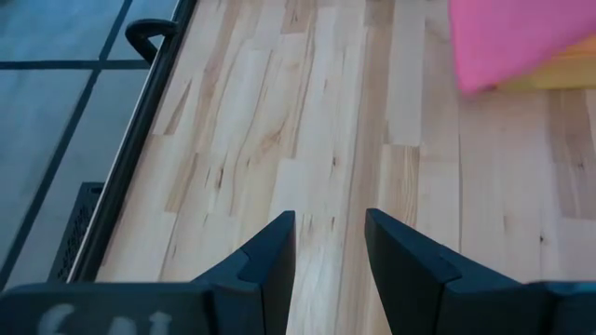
farther from camera: point (184, 274) or point (143, 62)? Answer in a sentence. In terms of distance to the camera, between point (184, 274) and point (143, 62) the larger belongs to point (143, 62).
I'd like the distance from the camera to point (426, 25). Use centimeters. Answer in a sentence. The range from the camera to point (426, 25) is 42.6 centimetres.
Can you tell me whether point (430, 47) or point (303, 292) is closer to the camera? Answer in a sentence. Measured from the camera, the closer of point (430, 47) and point (303, 292) is point (303, 292).
What's the depth of point (405, 158) in this frame, in centimeters? Answer in a sentence. By my estimate, point (405, 158) is 36.6 centimetres from the camera.
Distance between point (143, 62) and point (405, 158) please
Use centimeters. Answer in a sentence. Measured in 3D, the distance from point (143, 62) to point (405, 158) is 189.8 centimetres.
I need to know if point (285, 112) is closer than 90 centimetres to the camera. Reply YES or NO. YES.
Please give distance of point (285, 112) from point (426, 25). Use centimeters. Answer in a sentence. Between point (285, 112) and point (426, 25), the distance is 23.6 centimetres.
